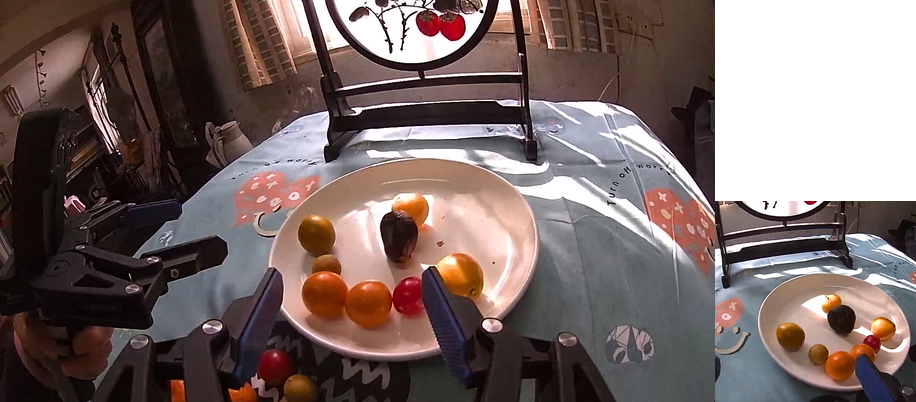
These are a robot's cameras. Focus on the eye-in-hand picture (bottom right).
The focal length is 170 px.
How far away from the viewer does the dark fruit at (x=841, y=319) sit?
26.0 centimetres
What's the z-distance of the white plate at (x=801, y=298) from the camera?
33.3 centimetres
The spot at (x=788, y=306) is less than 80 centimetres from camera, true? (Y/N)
Y
